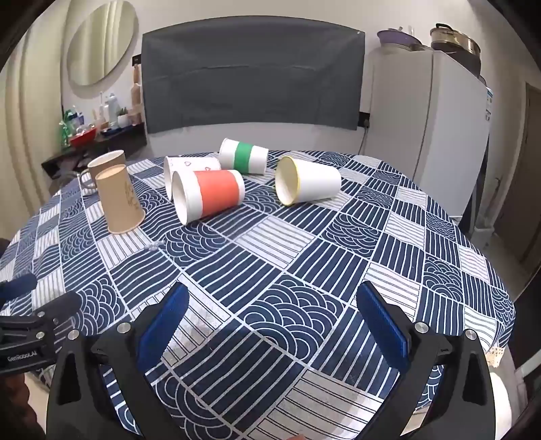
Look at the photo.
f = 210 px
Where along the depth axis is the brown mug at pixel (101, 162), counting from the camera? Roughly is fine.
The camera is 33 cm from the brown mug at pixel (101, 162).

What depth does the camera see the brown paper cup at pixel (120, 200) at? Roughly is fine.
About 24 cm from the camera.

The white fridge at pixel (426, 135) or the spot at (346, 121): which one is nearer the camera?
The white fridge at pixel (426, 135) is nearer the lens.

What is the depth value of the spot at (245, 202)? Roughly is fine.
Estimated at 33 cm.

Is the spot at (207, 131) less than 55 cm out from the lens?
No.

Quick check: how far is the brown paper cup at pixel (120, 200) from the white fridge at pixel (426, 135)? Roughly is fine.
Roughly 92 cm.

